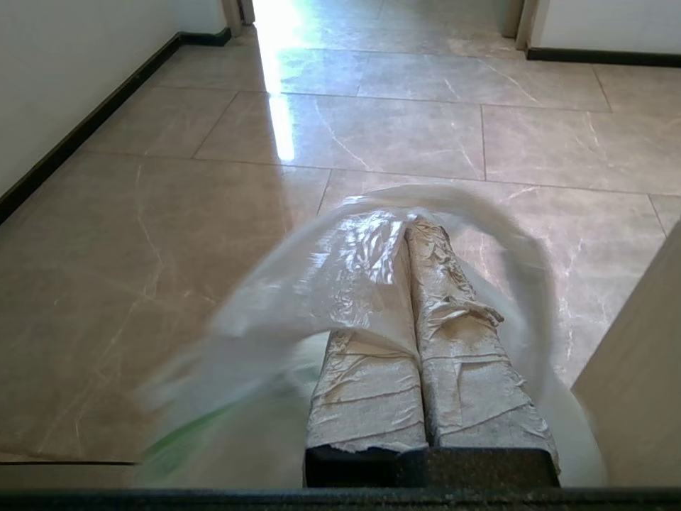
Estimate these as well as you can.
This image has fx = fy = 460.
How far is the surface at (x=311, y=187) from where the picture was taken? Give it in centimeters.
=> 119 cm.
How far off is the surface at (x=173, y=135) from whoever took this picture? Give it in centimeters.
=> 140 cm.
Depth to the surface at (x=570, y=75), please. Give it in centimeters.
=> 158 cm.
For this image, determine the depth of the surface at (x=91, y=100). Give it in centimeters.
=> 143 cm.
